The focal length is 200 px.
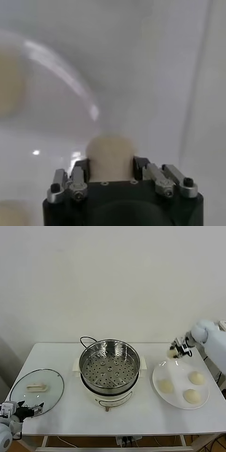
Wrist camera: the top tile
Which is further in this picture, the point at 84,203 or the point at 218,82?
the point at 218,82

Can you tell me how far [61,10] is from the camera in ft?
1.024

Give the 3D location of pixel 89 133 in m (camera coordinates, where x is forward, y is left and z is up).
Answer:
(0.330, 0.039, -0.034)

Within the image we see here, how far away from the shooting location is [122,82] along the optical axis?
14.40 inches

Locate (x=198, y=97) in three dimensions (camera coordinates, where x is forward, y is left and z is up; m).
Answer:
(0.447, -0.183, 0.032)

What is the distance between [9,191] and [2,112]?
116 millimetres

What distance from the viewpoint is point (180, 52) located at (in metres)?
0.423

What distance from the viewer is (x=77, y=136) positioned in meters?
0.322

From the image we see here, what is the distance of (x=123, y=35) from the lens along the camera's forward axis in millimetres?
363

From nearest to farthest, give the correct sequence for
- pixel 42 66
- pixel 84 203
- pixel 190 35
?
pixel 84 203 < pixel 42 66 < pixel 190 35

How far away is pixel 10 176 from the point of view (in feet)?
0.927

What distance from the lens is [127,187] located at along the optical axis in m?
0.156

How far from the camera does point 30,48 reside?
270mm

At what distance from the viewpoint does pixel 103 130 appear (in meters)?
0.350

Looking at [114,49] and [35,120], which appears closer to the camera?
[35,120]

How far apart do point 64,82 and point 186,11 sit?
30.1cm

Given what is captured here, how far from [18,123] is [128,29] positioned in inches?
9.75

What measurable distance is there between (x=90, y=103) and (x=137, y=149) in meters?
0.133

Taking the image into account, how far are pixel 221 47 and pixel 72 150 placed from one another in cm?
40.5

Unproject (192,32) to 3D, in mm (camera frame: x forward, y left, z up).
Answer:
(435, -166, 168)

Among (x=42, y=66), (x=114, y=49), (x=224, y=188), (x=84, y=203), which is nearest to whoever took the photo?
(x=84, y=203)

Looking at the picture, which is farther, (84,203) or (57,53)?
(57,53)

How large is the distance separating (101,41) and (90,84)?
75 mm
